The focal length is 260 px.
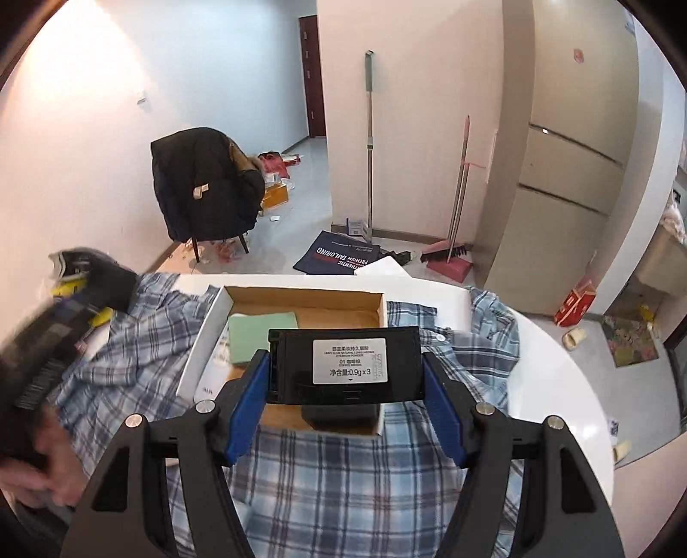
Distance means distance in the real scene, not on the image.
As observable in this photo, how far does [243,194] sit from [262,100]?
209.1cm

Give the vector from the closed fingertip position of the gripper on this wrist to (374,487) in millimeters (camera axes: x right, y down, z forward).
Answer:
(32, 172, 85)

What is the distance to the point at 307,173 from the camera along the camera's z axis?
2.70 meters

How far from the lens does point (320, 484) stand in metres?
0.22

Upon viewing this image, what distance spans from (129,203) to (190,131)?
783 mm

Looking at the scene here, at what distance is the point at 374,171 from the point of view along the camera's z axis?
141.1cm

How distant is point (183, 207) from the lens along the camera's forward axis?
1236 mm

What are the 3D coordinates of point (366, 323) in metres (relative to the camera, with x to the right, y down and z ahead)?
(0.033, 0.050, 0.355)

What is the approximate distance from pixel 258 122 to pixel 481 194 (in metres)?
2.53

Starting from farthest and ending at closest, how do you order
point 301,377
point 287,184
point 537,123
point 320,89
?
point 320,89
point 287,184
point 537,123
point 301,377

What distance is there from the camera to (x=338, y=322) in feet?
1.18

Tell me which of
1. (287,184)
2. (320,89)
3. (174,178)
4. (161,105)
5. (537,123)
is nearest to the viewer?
(537,123)

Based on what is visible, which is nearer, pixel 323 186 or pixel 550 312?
pixel 550 312

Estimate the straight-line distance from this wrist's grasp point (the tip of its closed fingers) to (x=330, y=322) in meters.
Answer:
0.23

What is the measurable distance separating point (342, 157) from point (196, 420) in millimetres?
1553

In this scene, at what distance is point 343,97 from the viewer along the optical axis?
1143 millimetres

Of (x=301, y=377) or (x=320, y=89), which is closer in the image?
(x=301, y=377)

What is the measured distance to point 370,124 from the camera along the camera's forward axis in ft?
3.96

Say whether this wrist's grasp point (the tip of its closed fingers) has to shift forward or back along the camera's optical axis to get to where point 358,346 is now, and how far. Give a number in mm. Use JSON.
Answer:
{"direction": "back", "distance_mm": 20}

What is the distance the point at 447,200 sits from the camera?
4.578ft

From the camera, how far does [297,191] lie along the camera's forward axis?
2.36m

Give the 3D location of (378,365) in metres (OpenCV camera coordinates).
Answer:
(0.015, 0.032, 0.105)

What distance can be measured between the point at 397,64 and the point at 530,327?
1.32 m

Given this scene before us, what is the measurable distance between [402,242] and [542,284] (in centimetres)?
91.0

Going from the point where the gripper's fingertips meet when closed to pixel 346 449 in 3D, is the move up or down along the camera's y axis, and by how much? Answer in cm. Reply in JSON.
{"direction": "down", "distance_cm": 14.0}

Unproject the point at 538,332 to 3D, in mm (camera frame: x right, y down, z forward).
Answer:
(313, 74, 332)
